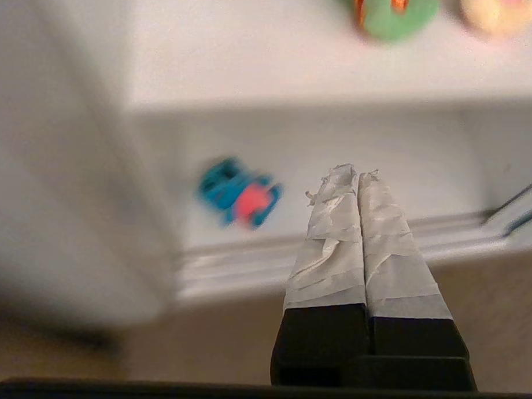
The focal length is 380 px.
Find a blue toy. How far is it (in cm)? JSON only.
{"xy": [239, 192], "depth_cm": 75.3}
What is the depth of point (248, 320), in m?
0.792
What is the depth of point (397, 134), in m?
0.991
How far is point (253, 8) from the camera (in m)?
0.472
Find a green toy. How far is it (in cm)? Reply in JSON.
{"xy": [391, 8], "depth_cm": 45.2}
